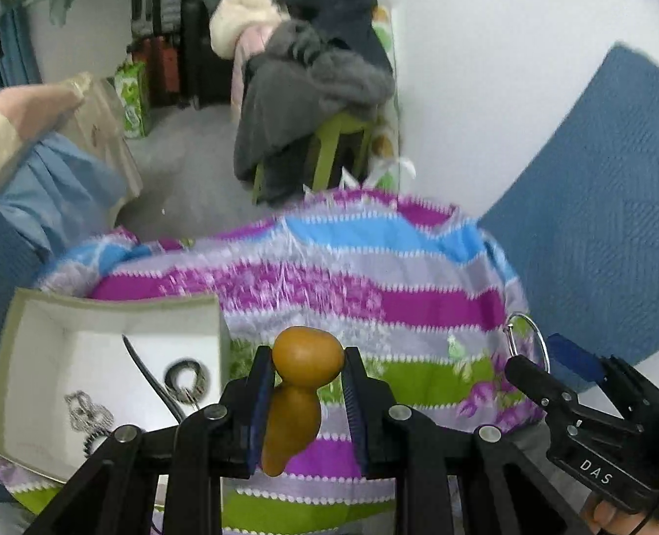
Input: what's the gap in depth from the spot at x=300, y=472 to the spot at x=475, y=133
Answer in a sentence.
Output: My estimate is 0.300 metres.
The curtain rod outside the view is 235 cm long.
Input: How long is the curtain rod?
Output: 235 cm
Input: hey which is further back, the point at x=302, y=389 or the white box at x=118, y=309
Tell me briefly.
Output: the white box
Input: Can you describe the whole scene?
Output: A black gripper is positioned around a brown object with two rounded parts, over a cloth striped in purple, green, blue and grey. To the left is an open white box holding a silver chain and dark ring-shaped items, and to the right another black device holds a metal ring. In the background, clothes are piled on a green seat, with luggage farther back on a grey floor.
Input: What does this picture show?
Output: A black two-jawed gripper is around a brown, gourd-shaped object above a colorful striped cloth, with an open white box of small items beside it.
Input: The spot at x=76, y=269 and the spot at x=379, y=459: which one is nearer to the camera? Answer in a sentence.
Output: It's the spot at x=379, y=459.
